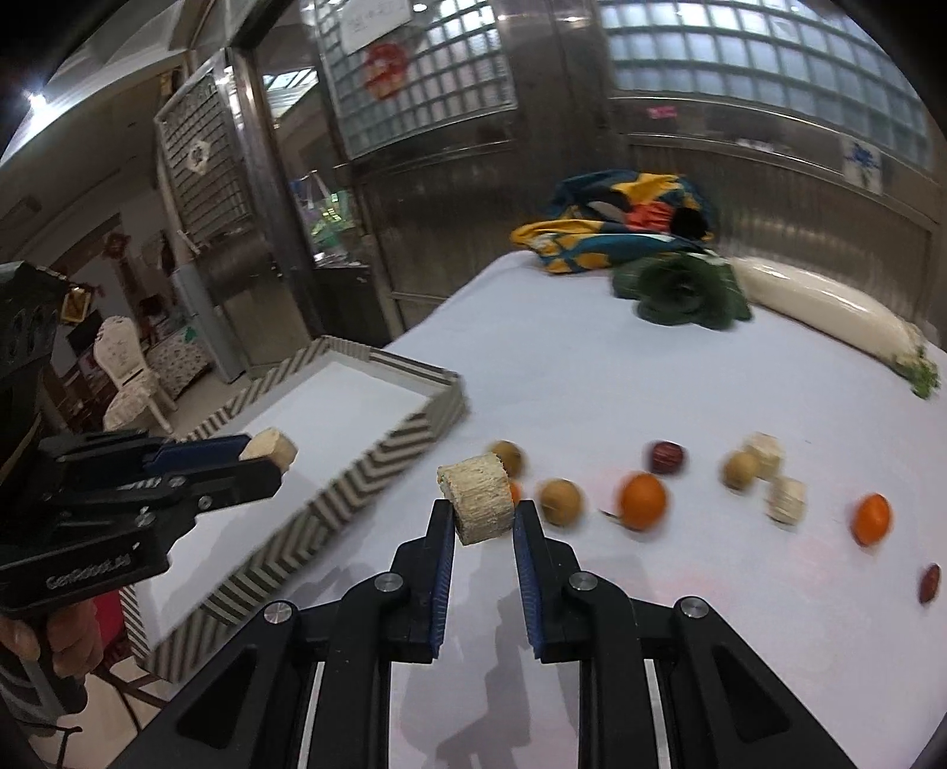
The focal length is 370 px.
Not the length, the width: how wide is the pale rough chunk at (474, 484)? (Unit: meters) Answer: Approx. 0.019 meters.
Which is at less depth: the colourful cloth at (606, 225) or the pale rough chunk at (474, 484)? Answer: The pale rough chunk.
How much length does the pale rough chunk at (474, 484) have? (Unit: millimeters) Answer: Approx. 27 millimeters.
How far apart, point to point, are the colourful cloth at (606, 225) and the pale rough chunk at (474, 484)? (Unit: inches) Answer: Approx. 19.4 inches.
